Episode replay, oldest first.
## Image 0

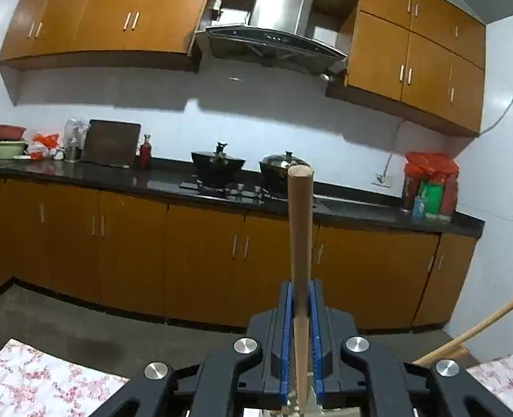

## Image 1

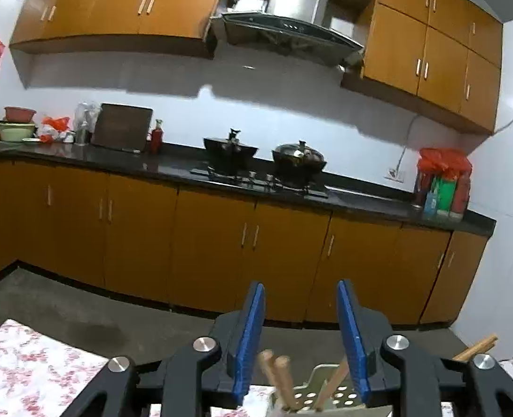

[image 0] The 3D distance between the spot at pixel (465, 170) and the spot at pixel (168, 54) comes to 2.2 meters.
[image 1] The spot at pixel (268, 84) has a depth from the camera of 1.8 meters.
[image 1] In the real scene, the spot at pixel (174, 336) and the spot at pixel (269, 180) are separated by 1.0 meters, point to point.
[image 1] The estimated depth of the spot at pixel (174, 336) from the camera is 1.3 meters.
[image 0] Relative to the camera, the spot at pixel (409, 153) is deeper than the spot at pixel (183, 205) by 0.6 meters.
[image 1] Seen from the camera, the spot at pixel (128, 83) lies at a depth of 1.8 meters.
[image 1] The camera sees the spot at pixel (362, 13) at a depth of 1.5 meters.
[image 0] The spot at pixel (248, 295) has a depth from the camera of 1.5 meters.
